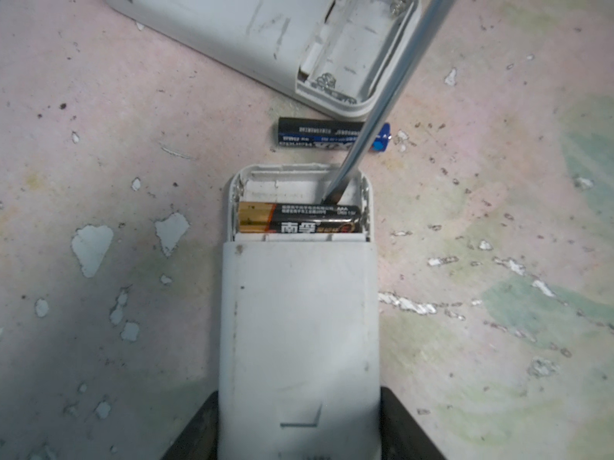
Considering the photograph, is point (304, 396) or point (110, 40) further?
point (110, 40)

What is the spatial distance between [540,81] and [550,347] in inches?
3.78

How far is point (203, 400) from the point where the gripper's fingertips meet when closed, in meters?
0.04

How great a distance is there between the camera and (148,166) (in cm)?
11.1

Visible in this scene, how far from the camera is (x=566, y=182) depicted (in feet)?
0.34

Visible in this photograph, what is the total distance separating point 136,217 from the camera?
10.8 centimetres

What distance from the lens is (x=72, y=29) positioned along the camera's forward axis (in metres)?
0.12

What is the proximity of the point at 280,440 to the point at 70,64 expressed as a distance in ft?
0.55

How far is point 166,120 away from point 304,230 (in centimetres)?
8.0

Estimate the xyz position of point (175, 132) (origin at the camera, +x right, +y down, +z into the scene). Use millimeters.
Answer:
(-57, -39, 112)

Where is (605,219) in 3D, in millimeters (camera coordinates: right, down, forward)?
(112, -3, 101)

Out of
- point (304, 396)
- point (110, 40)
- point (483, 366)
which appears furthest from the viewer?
point (110, 40)

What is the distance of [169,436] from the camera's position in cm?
9.4

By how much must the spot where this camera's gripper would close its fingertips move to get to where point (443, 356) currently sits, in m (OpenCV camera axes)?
(0.055, -0.014, 0.006)

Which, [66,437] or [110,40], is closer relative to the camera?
[66,437]

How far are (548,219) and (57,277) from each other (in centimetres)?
20.0

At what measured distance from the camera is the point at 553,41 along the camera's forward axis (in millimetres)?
112

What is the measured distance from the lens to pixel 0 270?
10.7cm

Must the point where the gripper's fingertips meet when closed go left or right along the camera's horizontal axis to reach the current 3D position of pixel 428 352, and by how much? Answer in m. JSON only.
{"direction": "right", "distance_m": 0.050}

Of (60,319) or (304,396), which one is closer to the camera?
(304,396)

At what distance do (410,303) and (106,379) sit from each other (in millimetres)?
125

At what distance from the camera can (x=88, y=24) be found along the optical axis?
0.399 ft

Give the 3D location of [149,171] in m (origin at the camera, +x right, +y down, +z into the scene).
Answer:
(-0.068, -0.023, 0.110)

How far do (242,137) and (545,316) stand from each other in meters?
0.13

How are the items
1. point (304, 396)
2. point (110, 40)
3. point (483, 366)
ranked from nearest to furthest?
point (304, 396) → point (483, 366) → point (110, 40)

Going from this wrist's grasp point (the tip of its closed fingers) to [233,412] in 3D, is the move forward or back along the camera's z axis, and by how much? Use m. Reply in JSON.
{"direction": "back", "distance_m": 0.017}

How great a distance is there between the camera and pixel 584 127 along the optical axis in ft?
0.35
